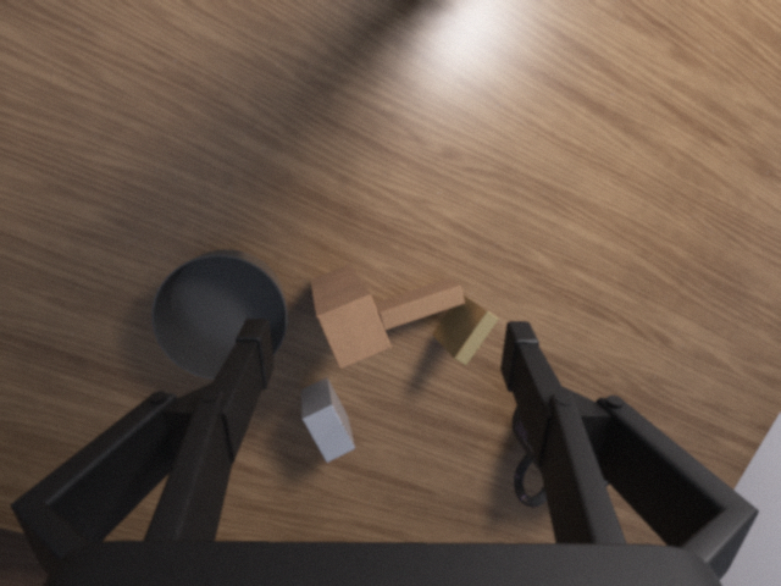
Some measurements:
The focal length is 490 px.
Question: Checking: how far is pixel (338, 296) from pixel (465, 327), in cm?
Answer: 13.0 centimeters

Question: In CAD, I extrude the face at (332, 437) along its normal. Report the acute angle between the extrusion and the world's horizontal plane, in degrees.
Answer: 90 deg

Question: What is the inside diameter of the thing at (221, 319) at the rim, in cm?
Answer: 10.2 centimeters

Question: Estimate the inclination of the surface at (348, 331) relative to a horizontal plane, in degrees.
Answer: 0 deg

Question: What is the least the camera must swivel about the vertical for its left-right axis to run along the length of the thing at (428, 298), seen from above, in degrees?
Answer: 16 deg

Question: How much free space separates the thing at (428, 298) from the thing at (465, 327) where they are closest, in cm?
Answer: 0.5 centimeters

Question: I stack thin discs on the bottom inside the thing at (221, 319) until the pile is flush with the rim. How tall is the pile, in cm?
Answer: 4.5 centimeters

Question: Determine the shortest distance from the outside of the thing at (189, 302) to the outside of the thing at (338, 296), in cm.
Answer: 2.4 centimeters

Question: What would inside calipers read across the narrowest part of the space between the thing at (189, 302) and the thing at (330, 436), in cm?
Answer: 5.5 centimeters

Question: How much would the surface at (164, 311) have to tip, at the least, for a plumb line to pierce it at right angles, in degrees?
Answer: 87 deg

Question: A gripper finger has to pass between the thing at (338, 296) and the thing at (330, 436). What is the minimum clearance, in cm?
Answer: 5.7 centimeters

